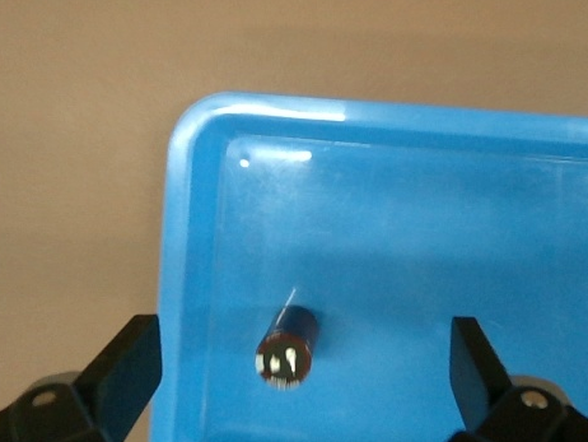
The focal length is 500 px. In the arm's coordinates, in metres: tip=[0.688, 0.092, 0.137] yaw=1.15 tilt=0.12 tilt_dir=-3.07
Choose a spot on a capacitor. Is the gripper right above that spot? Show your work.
Capacitor: at (288, 343)
Spot straight below the gripper: (332, 264)
Offset right in the picture ≈ -0.020 m
Offset up in the picture ≈ -0.030 m
Picture right, in the arm's axes = (cos(yaw), sin(yaw)) = (cos(1.15), sin(1.15)) = (0.408, 0.913)
Picture up, in the arm's axes = (-sin(yaw), cos(yaw)) = (-0.913, 0.408)
Move = offset right × picture right + offset up × picture up = -0.020 × (0.408, 0.913) + (-0.030) × (-0.913, 0.408) = (0.019, -0.030) m
Goal = tip + move = (0.688, 0.092) + (0.019, -0.030) = (0.707, 0.062) m
Length of the move = √(0.019² + (-0.030)²) = 0.036 m
Lined up (within 0.02 m)? 0.036 ≥ 0.02, so no
